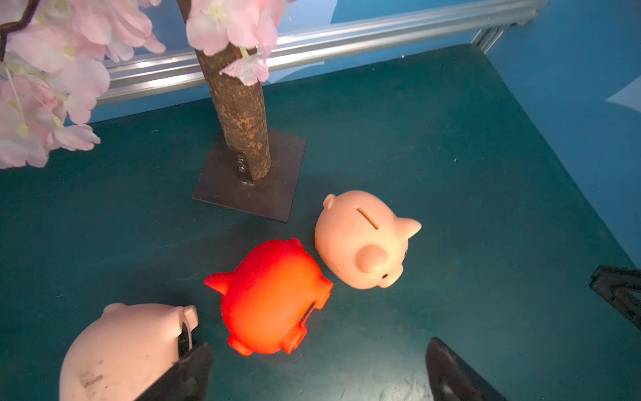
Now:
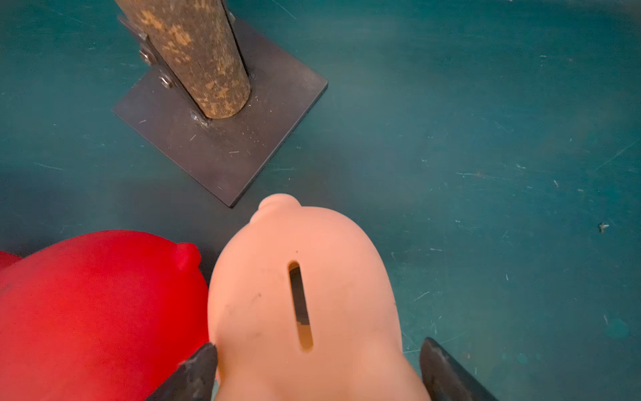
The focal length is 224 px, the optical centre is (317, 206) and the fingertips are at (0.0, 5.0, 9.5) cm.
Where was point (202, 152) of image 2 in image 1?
[258, 200]
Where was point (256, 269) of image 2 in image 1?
[344, 215]
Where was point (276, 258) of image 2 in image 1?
[348, 209]
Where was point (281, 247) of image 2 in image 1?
[349, 206]
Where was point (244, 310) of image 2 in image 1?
[351, 230]
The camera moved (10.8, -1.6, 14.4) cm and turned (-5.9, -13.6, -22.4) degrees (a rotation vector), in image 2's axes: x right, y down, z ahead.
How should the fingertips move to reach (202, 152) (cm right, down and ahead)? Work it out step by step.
Match in image 1: (258, 200)
Lens distortion: small
Corrected for the turn = (258, 200) rotated by (5.9, 13.6, 22.4) degrees = (322, 166)
Disparity in x = 322 - 202 = 120 px
Pixels from centre = 322 - 317 = 5 px
Depth = (focal length * move right - pixels from centre * move ahead) / disparity = (224 * 10.8 - 5 * 14.4) / 120 = (2419.2 - 72) / 120 = 2347.2 / 120 = 19.6 cm
Right of the camera ≈ -10.1 cm
Down from the camera ≈ -4.5 cm
From the fingertips = (right, down, depth) - fingertips = (-10.1, -4.5, 19.6) - (0.0, 5.0, 9.5) = (-10.1, -9.5, 10.1) cm
Between the fingers? no
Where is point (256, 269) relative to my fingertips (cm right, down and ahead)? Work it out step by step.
Match in image 1: (344, 215)
Lens distortion: small
Corrected for the turn = (344, 215) rotated by (5.9, 13.6, 22.4) degrees = (398, 213)
Disparity in x = 398 - 256 = 142 px
Pixels from centre = 398 - 317 = 81 px
Depth = (focal length * move right - pixels from centre * move ahead) / disparity = (224 * 10.8 - 81 * 14.4) / 142 = (2419.2 - 1166.4) / 142 = 1252.8 / 142 = 8.8 cm
Right of the camera ≈ -2.4 cm
Down from the camera ≈ 2.3 cm
From the fingertips = (right, down, depth) - fingertips = (-2.4, 2.3, 8.8) - (0.0, 5.0, 9.5) = (-2.4, -2.7, -0.7) cm
Between the fingers? no
